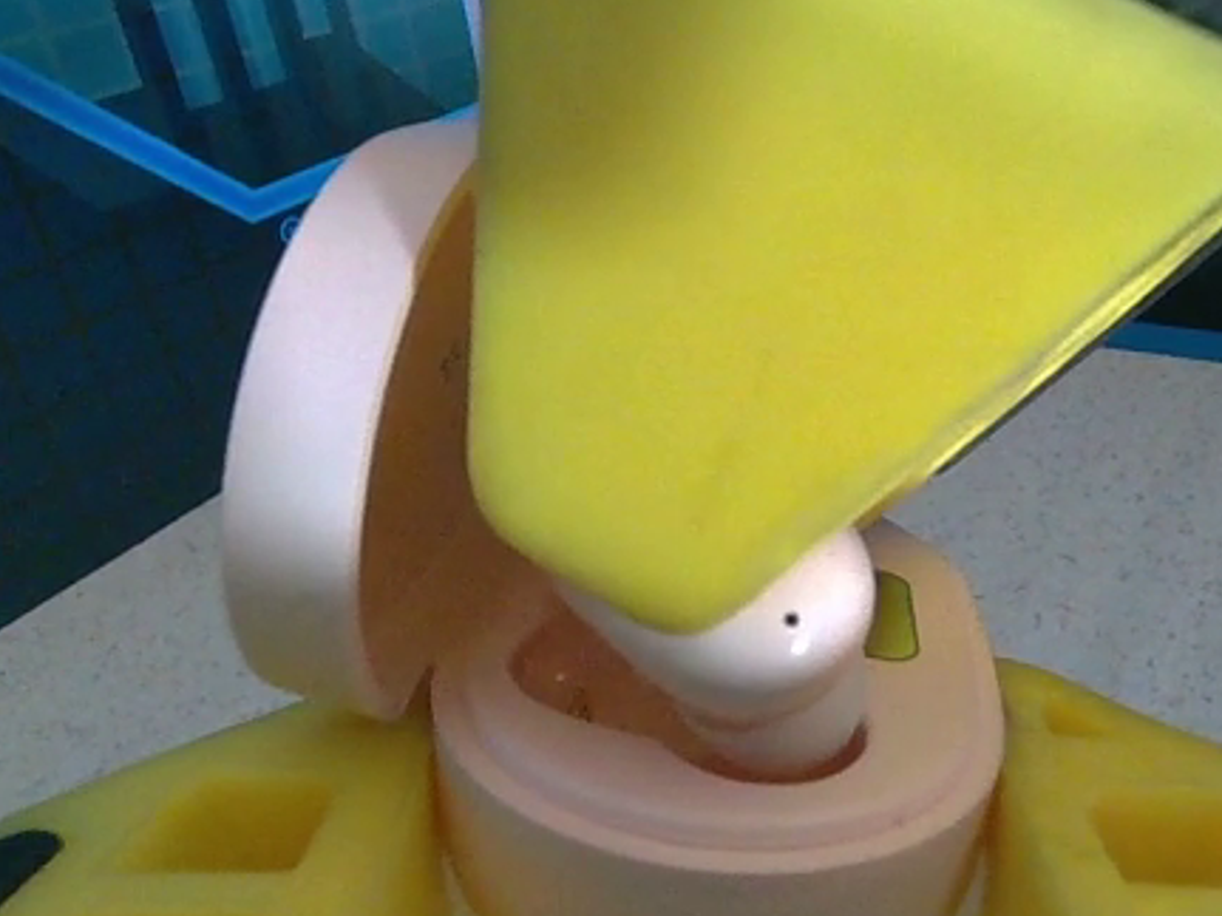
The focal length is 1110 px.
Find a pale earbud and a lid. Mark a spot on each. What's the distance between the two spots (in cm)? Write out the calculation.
Pale earbud: at (766, 684), depth ≈ 5.7 cm
Lid: at (333, 506), depth ≈ 5.6 cm
Gap across the image ≈ 2.4 cm
Depth gap = 5.7 - 5.6 = 0.1 cm
Total distance = sqrt(gap across the image^2 + depth gap^2) = sqrt(2.4^2 + 0.1^2) = 2.4 cm
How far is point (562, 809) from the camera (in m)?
0.061
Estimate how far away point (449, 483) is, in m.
0.072
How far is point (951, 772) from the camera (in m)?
0.065
